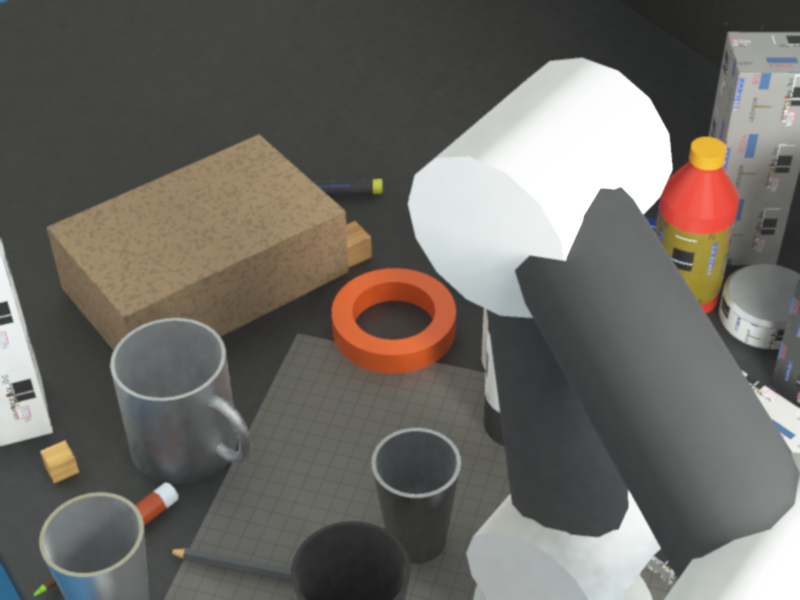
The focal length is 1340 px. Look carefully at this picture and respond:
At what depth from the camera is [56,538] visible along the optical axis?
0.962 metres

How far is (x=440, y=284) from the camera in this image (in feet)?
4.095

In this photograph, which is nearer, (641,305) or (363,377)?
(641,305)

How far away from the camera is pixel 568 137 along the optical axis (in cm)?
69.9

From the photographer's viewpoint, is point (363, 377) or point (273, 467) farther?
point (363, 377)

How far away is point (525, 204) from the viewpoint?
0.677 metres

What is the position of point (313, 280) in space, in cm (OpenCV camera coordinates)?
(-8.2, -1.9, 127.4)

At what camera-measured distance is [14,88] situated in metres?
1.530

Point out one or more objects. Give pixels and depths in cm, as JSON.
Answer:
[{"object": "cup", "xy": [417, 473], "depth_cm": 105.2}, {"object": "cube", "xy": [59, 461], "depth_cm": 110.6}]

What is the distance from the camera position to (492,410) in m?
1.119

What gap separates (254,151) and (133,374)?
11.60 inches

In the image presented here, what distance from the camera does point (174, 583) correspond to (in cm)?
104.2

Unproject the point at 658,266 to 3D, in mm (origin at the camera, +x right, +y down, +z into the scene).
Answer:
(131, -17, 681)

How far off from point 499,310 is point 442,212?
64 mm

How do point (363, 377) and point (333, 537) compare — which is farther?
point (363, 377)

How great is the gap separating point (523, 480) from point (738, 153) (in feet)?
1.600

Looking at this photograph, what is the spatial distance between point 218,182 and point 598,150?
63.9 centimetres

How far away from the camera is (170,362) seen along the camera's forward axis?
1137 millimetres
